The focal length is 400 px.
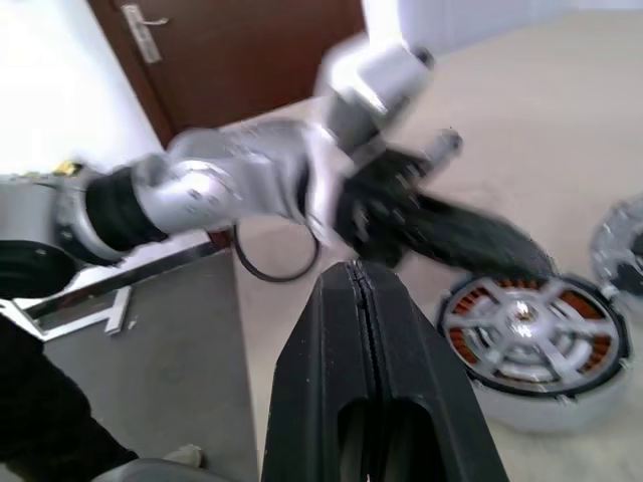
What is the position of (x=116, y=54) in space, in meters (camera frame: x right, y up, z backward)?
(-0.535, 0.498, -1.044)

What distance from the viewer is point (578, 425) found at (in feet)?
0.554

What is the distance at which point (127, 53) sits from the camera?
41.22 inches

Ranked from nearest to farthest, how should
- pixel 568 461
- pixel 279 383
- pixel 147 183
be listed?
pixel 279 383 < pixel 568 461 < pixel 147 183

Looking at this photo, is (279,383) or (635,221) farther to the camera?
(635,221)

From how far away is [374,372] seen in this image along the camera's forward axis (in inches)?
2.43

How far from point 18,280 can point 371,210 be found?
0.778 ft

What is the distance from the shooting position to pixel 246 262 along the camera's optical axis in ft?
1.124

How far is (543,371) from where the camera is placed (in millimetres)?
170

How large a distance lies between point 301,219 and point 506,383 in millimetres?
146

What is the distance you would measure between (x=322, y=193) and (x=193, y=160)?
0.088 m

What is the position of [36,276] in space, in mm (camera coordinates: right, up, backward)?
(-186, -24, -260)

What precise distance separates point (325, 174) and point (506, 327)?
0.378ft

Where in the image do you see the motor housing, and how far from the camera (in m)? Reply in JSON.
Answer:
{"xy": [539, 388], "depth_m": 0.166}

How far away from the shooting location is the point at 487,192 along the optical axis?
1.121ft

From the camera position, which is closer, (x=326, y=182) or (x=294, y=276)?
(x=326, y=182)

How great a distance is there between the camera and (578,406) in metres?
0.162

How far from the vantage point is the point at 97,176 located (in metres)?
0.258
